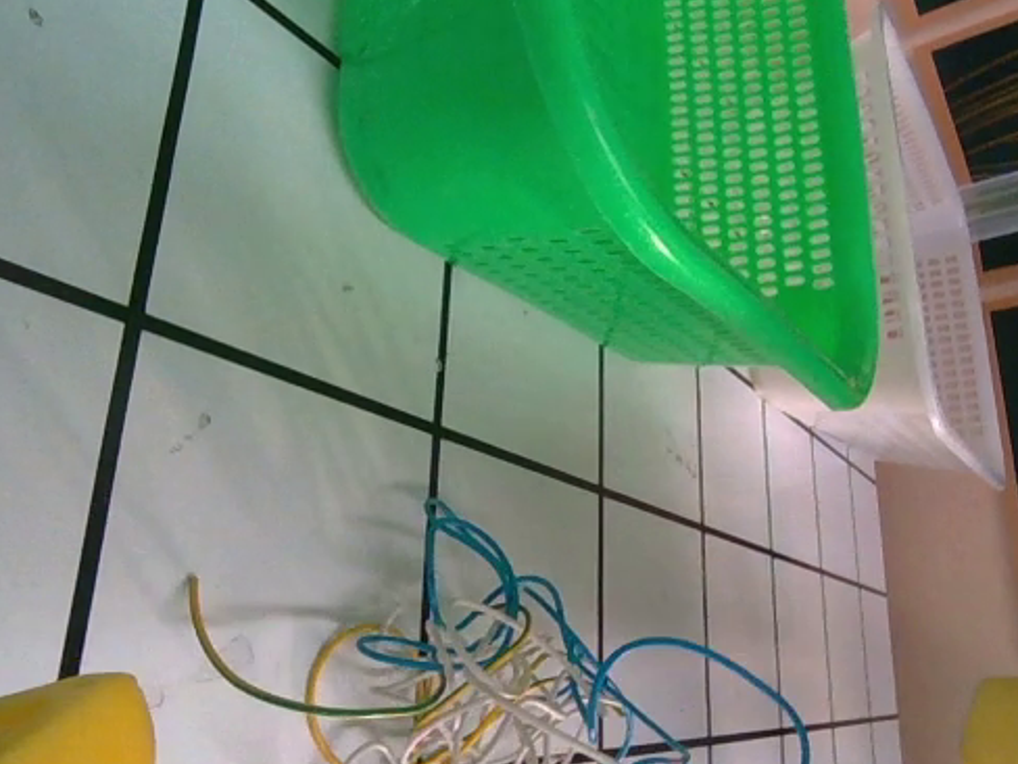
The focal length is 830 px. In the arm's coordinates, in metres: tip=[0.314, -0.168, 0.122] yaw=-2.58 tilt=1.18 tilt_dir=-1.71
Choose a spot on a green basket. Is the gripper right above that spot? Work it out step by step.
Green basket: pixel (599, 107)
Spot straight below the gripper: (43, 704)
Gap right in the image ≈ 0.035 m
Gap up in the image ≈ 0.112 m
Image right, in the arm's axes = (cos(yaw), sin(yaw)) = (cos(-2.58), sin(-2.58)) = (-0.846, -0.533)
Image up, in the arm's axes = (-sin(yaw), cos(yaw)) = (0.533, -0.846)
Move = gap right × image right + gap up × image up = 0.035 × (-0.846, -0.533) + 0.112 × (0.533, -0.846) = (0.030, -0.113) m
Goal = tip + move = (0.314, -0.168) + (0.030, -0.113) = (0.344, -0.281) m
Distance to move = √(0.030² + (-0.113)²) = 0.117 m
Lined up (within 0.02 m)? 0.117 ≥ 0.02, so no
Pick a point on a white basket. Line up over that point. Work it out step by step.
White basket: pixel (929, 410)
Spot straight below the gripper: (43, 704)
Gap right in the image ≈ 0.354 m
Gap up in the image ≈ 0.136 m
Image right, in the arm's axes = (cos(yaw), sin(yaw)) = (cos(-2.58), sin(-2.58)) = (-0.846, -0.533)
Image up, in the arm's axes = (-sin(yaw), cos(yaw)) = (0.533, -0.846)
Move = gap right × image right + gap up × image up = 0.354 × (-0.846, -0.533) + 0.136 × (0.533, -0.846) = (-0.227, -0.304) m
Goal = tip + move = (0.314, -0.168) + (-0.227, -0.304) = (0.087, -0.472) m
Distance to move = √((-0.227)² + (-0.304)²) = 0.379 m
Lined up to begin with (within 0.02 m)? 0.379 ≥ 0.02, so no
